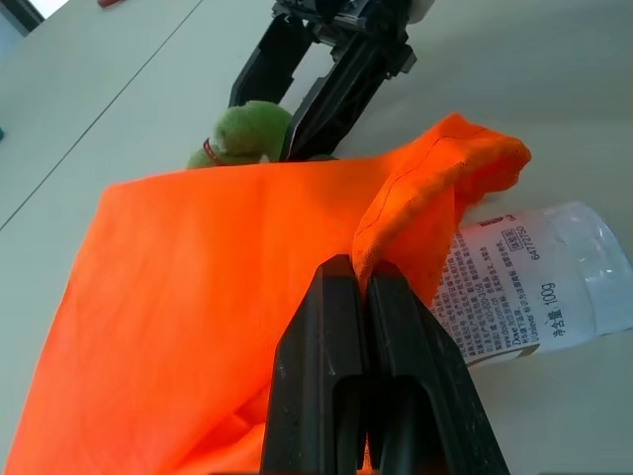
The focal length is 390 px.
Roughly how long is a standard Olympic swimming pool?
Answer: 50 metres
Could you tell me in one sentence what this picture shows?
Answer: A black gripper pinches a piece of orange cloth over a pale tabletop, with a labelled container on the right and a second gripper near a soft green object behind it.
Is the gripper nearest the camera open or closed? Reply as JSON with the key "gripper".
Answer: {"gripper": "closed"}
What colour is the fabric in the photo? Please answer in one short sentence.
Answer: The fabric is bright orange.
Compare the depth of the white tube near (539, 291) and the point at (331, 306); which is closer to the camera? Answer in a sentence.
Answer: When the white tube near (539, 291) and the point at (331, 306) are compared by distance to the camera, the closer is the point at (331, 306).
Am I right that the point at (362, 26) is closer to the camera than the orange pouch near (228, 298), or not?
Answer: No.
